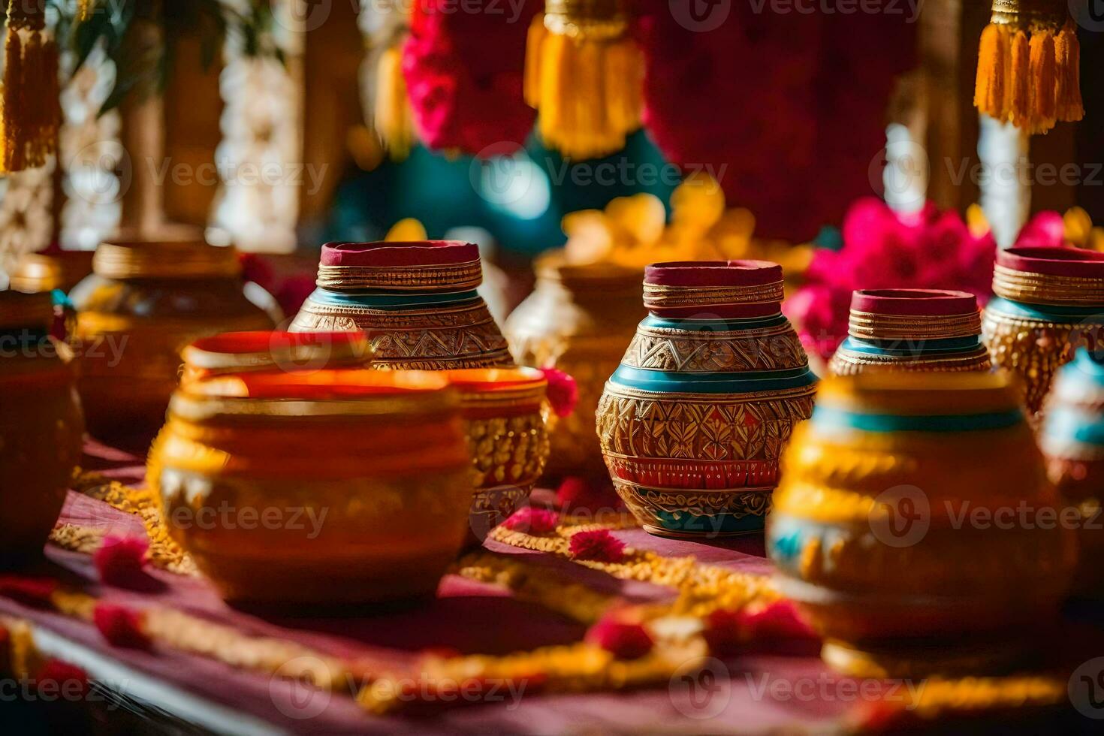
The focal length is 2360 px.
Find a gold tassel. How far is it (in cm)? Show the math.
Pixel: (393, 105)
Endpoints: (387, 49), (399, 160)
Apparent size = √((399 - 387)² + (160 - 49)²) = 112 px
True size ≈ 8.9 cm
Distance from the camera = focal length · true size / apparent size = 2360 · 8.9 / 112 = 187.5 cm
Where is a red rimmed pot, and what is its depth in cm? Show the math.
Pixel: (317, 484)
Endpoints: (149, 478), (469, 489)
Apparent size = √((469 - 149)² + (489 - 478)²) = 320 px
True size ≈ 14.4 cm
Distance from the camera = focal length · true size / apparent size = 2360 · 14.4 / 320 = 106.2 cm
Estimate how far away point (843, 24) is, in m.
1.755
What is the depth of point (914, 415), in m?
0.987
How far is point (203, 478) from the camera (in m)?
1.064
